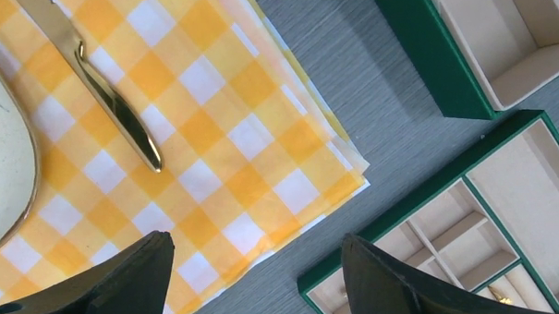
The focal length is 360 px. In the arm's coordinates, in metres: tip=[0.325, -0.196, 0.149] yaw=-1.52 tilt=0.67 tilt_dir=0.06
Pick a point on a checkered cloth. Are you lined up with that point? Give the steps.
Checkered cloth: at (258, 165)
Spot straight below the gripper: (259, 186)
Offset right in the picture ≈ 0.000 m
Offset up in the picture ≈ 0.015 m
Picture right, in the arm's axes = (cos(yaw), sin(yaw)) = (cos(-1.52), sin(-1.52)) = (0.051, -0.999)
Picture up, in the arm's axes = (-sin(yaw), cos(yaw)) = (0.999, 0.051)
Move = offset right * picture right + offset up * picture up = 0.000 * (0.051, -0.999) + 0.015 * (0.999, 0.051) = (0.015, 0.001) m
New position = tip + move = (0.325, -0.196) + (0.015, 0.001) = (0.340, -0.195) m
Length of the move = sqrt(0.015^2 + 0.001^2) = 0.015 m
Lined up (within 0.02 m)? 0.015 < 0.02, so yes
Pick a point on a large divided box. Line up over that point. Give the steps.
Large divided box: at (478, 227)
Spot straight below the gripper: (259, 186)
Offset right in the picture ≈ 0.173 m
Offset up in the picture ≈ -0.034 m
Picture right, in the arm's axes = (cos(yaw), sin(yaw)) = (cos(-1.52), sin(-1.52)) = (0.051, -0.999)
Picture up, in the arm's axes = (-sin(yaw), cos(yaw)) = (0.999, 0.051)
Move = offset right * picture right + offset up * picture up = 0.173 * (0.051, -0.999) + (-0.034) * (0.999, 0.051) = (-0.025, -0.175) m
New position = tip + move = (0.325, -0.196) + (-0.025, -0.175) = (0.300, -0.371) m
Length of the move = sqrt((-0.025)^2 + (-0.175)^2) = 0.177 m
Lined up already (within 0.02 m)? 0.177 >= 0.02, so no
